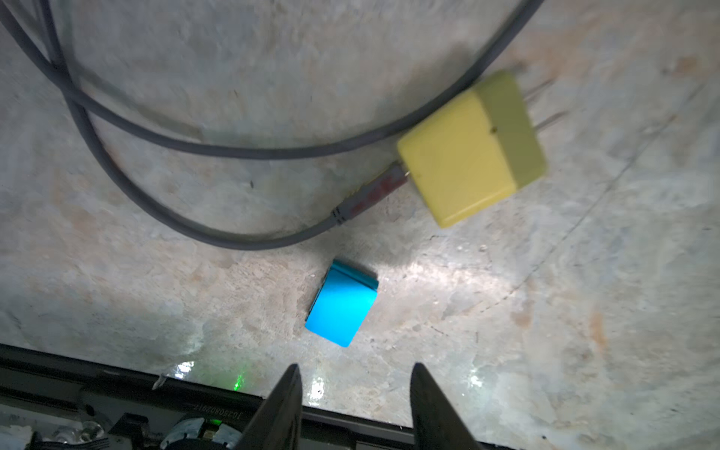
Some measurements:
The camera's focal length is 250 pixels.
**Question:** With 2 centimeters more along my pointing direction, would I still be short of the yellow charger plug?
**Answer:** Yes.

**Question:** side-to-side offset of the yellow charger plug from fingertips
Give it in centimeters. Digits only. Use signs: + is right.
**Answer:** +4

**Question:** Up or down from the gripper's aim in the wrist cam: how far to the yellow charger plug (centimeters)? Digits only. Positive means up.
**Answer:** +7

